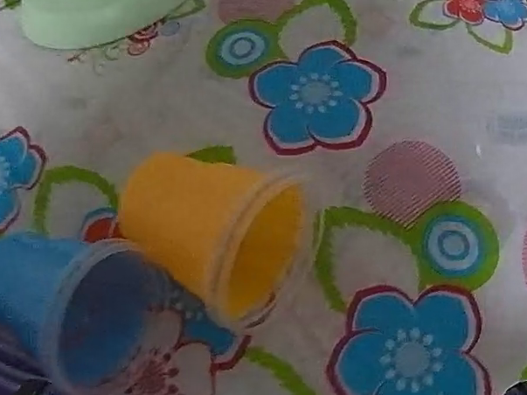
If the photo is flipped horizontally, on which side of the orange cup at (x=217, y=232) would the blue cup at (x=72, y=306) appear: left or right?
Right

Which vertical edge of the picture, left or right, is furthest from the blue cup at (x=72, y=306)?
Right

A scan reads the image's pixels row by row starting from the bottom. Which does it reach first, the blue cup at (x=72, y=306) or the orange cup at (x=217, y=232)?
The blue cup

